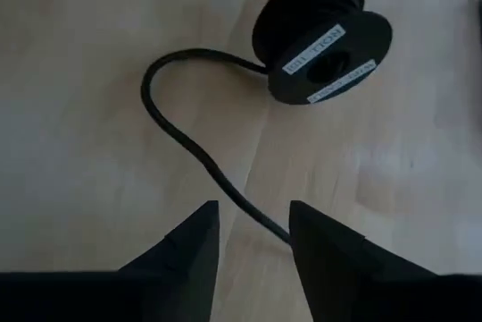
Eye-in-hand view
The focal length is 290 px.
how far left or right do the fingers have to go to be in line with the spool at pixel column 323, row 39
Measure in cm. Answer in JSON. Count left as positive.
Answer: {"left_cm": -3.4}
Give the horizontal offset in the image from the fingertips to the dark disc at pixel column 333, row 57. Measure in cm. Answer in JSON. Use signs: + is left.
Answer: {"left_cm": -4.6}
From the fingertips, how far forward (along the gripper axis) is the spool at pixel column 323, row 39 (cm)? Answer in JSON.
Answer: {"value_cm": 5.2}
